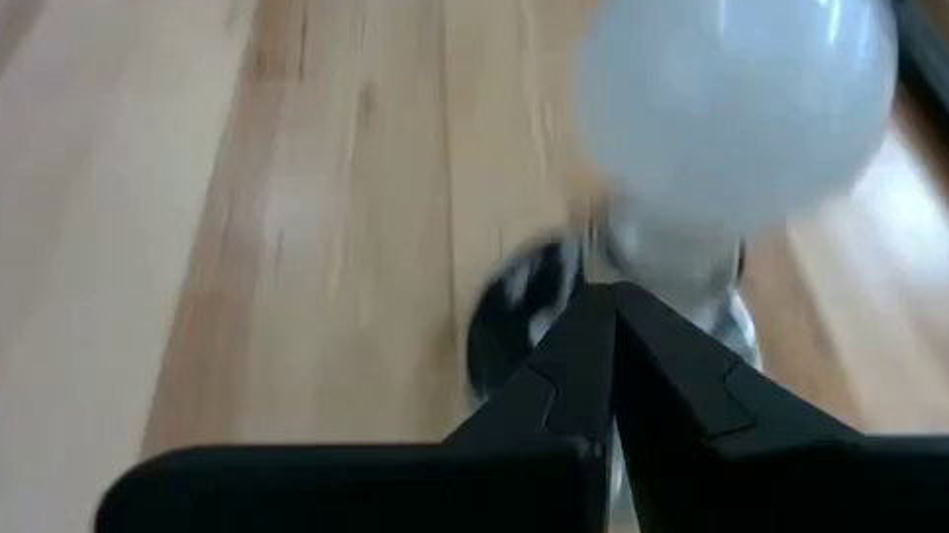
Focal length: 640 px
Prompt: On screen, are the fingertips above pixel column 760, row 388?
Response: yes

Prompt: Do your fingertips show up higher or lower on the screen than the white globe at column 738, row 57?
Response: lower

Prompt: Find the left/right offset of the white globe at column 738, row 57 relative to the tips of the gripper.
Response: 0.8 in to the right

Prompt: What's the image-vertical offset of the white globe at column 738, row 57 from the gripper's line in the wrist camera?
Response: 1.6 in up

